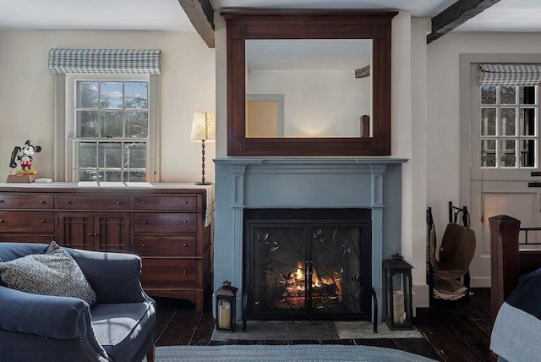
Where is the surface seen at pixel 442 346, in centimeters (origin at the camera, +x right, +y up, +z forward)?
(116, -112, 289)

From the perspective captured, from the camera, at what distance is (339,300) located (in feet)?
11.1

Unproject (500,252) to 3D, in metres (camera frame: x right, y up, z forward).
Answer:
(1.24, -0.39, 2.31)

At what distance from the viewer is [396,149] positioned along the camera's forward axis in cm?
339

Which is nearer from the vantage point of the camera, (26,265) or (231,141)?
(26,265)

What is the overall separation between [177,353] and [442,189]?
2810mm

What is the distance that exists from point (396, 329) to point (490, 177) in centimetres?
195

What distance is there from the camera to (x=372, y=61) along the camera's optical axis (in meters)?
3.37

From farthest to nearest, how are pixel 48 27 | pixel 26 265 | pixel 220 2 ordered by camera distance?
1. pixel 48 27
2. pixel 220 2
3. pixel 26 265

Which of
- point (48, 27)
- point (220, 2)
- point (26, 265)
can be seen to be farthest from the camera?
point (48, 27)

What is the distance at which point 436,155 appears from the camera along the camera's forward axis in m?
4.09

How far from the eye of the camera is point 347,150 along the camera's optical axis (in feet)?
11.1

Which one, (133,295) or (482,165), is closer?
(133,295)

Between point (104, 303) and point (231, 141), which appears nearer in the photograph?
point (104, 303)

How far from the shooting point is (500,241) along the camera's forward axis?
230 centimetres

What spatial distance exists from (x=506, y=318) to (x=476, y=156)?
7.84ft

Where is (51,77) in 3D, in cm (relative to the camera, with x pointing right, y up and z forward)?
(-207, 98, 404)

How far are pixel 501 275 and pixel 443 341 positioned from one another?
912 millimetres

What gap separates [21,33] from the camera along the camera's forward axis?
402cm

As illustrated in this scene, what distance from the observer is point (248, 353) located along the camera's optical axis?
9.09 feet

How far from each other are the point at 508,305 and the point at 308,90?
201 cm

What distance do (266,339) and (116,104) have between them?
259 centimetres

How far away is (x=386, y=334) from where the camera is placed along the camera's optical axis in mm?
3096
